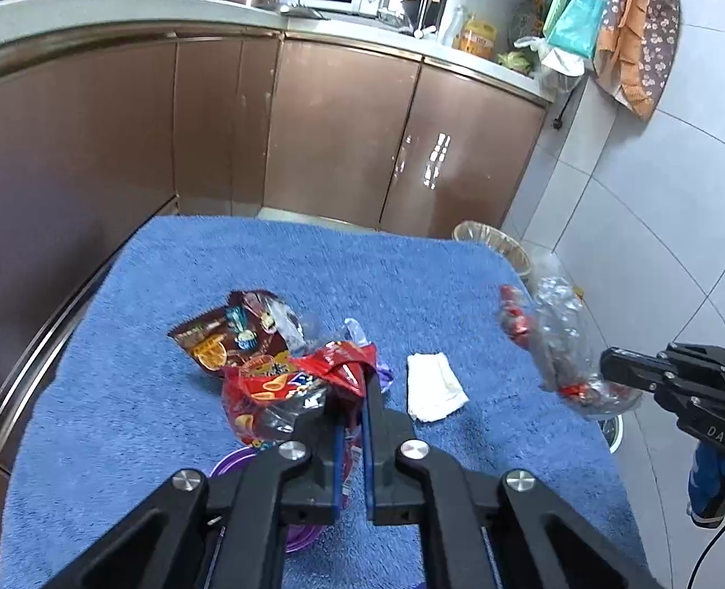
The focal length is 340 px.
Input: Depth reading at pixel 372,293, in mm? Tell me briefly.
Output: Around 420 mm.
Input: What is the true 3D distance from pixel 384,155 to pixel 133,301, in mm? Answer in a sentence.
Output: That's roughly 976 mm.
Input: Is pixel 133,301 or pixel 180,227 the nearer one? Answer in a sentence.
Output: The closer one is pixel 133,301.
Input: Looking at this photo, would you say pixel 636,223 is nearer to the camera than pixel 87,299? True or false?
Output: False.
